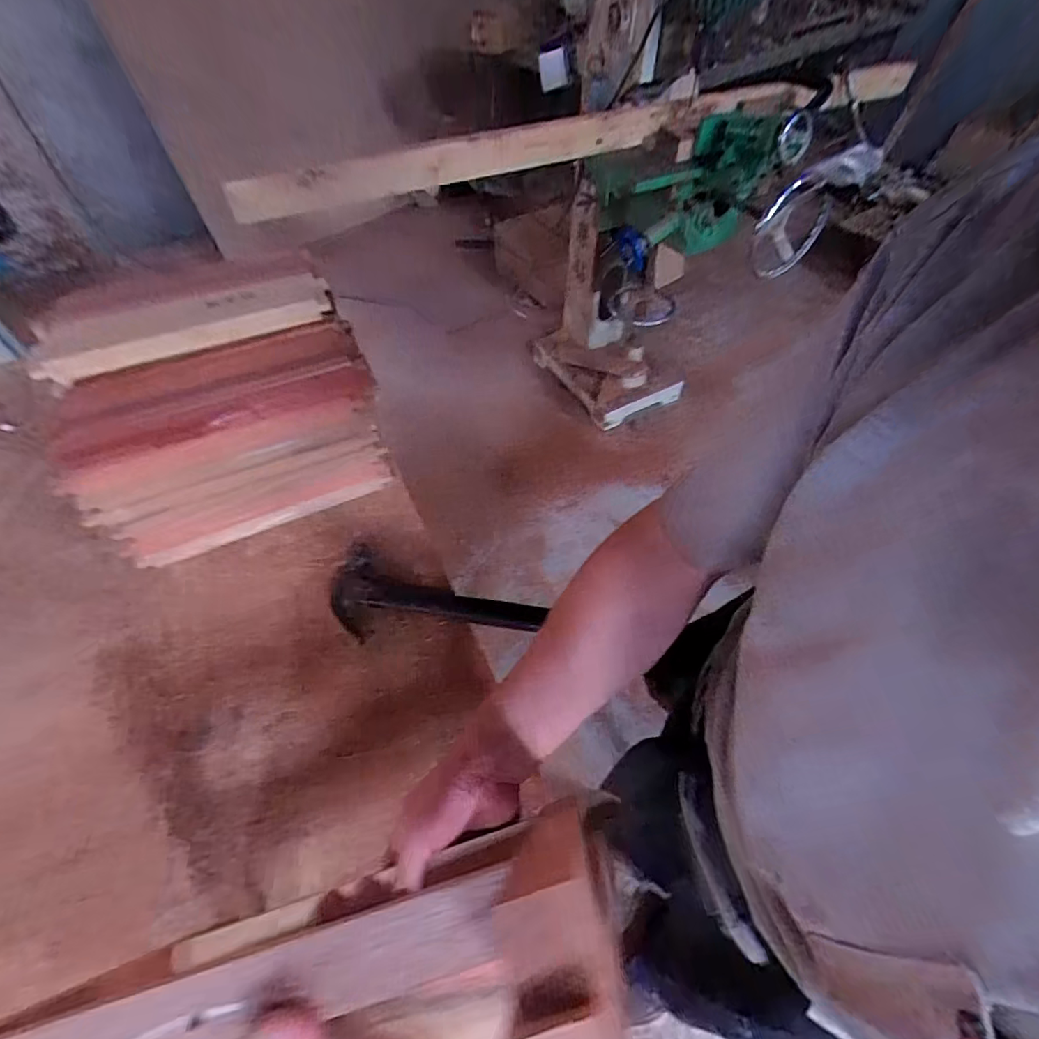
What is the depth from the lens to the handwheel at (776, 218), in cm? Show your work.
Opposite edges: (825, 185), (754, 273)
Real size across the line of sight ≈ 26.8 cm
Size in pixels = sqrt((825 - 754)^2 + (273 - 185)^2) = 113 px
Focal length ≈ 510 px
Distance = focal length * real size / size in pixels = 510 * 26.8 / 113 = 121.0 cm
